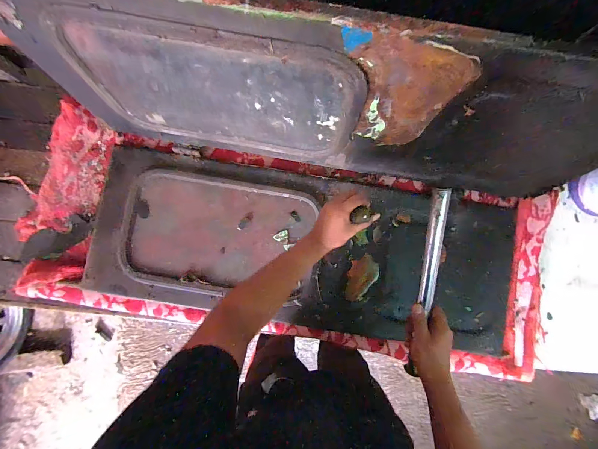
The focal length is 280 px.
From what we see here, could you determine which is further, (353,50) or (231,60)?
(231,60)

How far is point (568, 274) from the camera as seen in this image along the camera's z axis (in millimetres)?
680

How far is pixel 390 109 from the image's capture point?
0.450m

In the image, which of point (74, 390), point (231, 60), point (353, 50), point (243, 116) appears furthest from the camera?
point (74, 390)

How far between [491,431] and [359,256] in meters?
1.294

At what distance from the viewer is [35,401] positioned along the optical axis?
50.97 inches

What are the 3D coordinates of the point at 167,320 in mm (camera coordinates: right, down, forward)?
(-319, 232, 670)

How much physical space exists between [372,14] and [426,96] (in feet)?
0.500

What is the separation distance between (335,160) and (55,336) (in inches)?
62.33

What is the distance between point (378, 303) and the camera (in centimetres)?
66.2

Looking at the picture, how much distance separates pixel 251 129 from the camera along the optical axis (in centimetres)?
54.5

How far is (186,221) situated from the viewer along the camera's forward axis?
0.640 m

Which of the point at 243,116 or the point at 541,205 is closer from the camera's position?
the point at 243,116

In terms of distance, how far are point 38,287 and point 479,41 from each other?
0.931 metres

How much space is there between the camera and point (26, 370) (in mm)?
1267

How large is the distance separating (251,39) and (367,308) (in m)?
0.582

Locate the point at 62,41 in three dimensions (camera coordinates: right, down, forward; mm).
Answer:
(-345, -267, 403)

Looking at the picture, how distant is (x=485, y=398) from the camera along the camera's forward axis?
4.265 ft

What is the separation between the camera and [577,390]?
1316mm

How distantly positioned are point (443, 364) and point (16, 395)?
5.956 ft

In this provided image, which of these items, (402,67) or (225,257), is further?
(225,257)

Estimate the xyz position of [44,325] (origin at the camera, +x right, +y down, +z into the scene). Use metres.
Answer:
(-1.190, 0.473, 1.287)

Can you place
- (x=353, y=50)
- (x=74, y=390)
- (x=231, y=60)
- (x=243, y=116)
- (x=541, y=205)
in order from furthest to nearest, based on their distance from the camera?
(x=74, y=390) > (x=541, y=205) > (x=243, y=116) > (x=231, y=60) > (x=353, y=50)
